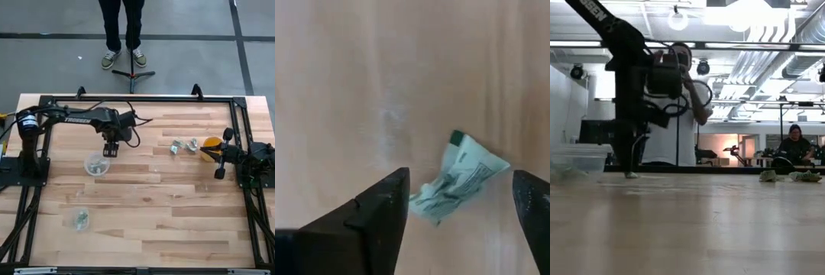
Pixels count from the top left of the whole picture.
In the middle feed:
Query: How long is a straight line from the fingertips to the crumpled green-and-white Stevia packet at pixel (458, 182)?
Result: 1.5 centimetres.
